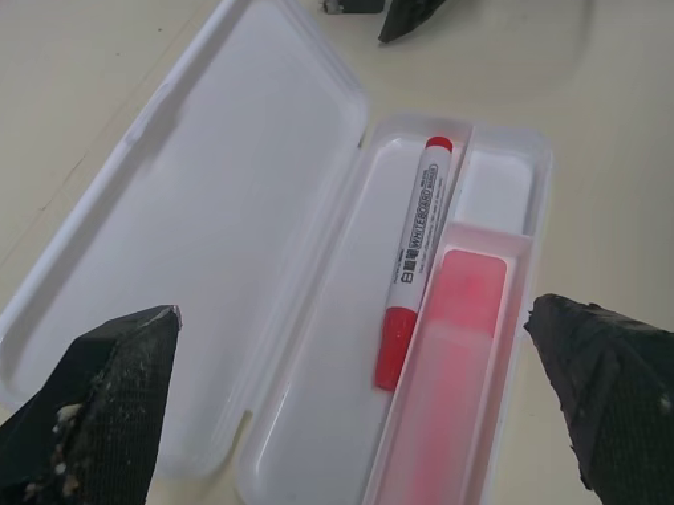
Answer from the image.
1. What is the true 3D distance from the surface at (220,423) to the surface at (284,139) (centimetres)? A rough figure will do.
12 cm
2. How far would I have to move to get from the surface at (508,503) to the surface at (482,43) in a straight line (centimetres)? A rough figure will do.
24 cm
3. please estimate depth for the surface at (293,182)
Measure in centimetres. A rough figure will do.
23 cm
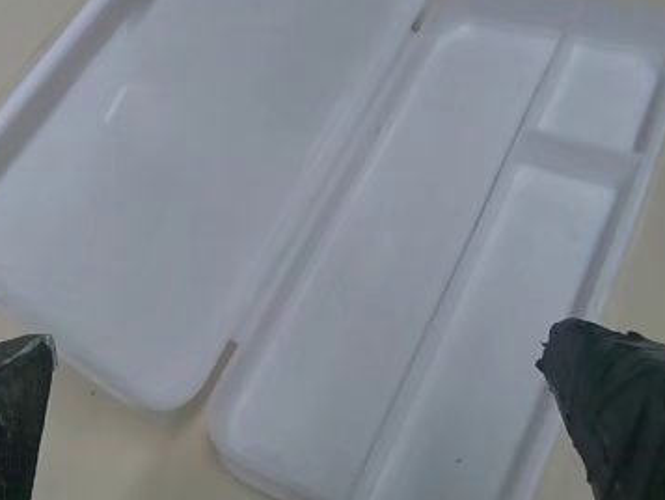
4. What is the true 3D distance from the surface at (459,181) to the surface at (475,372) (centimetres)? A rough figure will do.
7 cm
5. How far would I have to move to get from the surface at (213,398) to the surface at (451,228) in a straight line (centimetres)? A rough figure will do.
9 cm
6. please estimate depth for the surface at (451,228)
Measure in centimetres. A rough figure will do.
24 cm
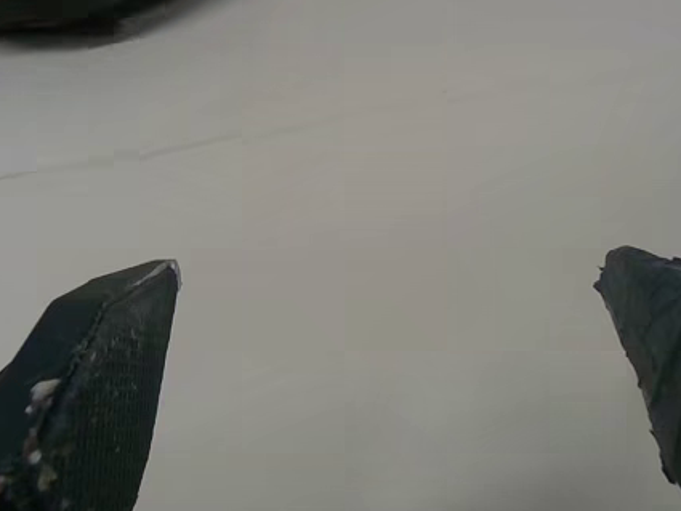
7. What is the true 3D distance from the surface at (88,53) to the surface at (202,5) (centimetres)? A rough figure will do.
7 cm
8. How far would I have to move to get from the surface at (44,396) to the surface at (154,383) in a straight line (centimetres)? A rough figure will do.
3 cm
9. please estimate depth for the surface at (124,482)
Measure in centimetres. A rough figure will do.
8 cm
